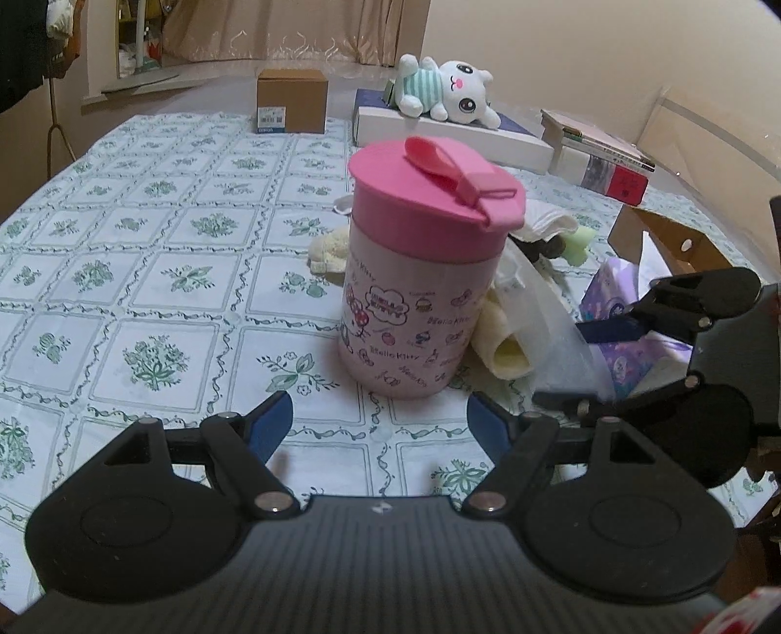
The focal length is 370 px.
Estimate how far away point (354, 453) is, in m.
0.193
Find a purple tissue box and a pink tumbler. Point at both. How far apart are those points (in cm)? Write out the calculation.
Purple tissue box: pixel (611, 291), depth ~ 26.8 cm
Pink tumbler: pixel (435, 212), depth ~ 14.1 cm
Difference across the image ~ 17.7 cm
Depth difference = 26.8 - 14.1 = 12.7 cm
Distance = sqrt(difference across the image**2 + depth difference**2) = sqrt(17.7**2 + 12.7**2) = 21.8 cm
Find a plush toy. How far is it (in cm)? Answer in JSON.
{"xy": [451, 91], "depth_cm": 51.4}
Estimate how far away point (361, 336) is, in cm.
20.8
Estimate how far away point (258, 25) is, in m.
1.490
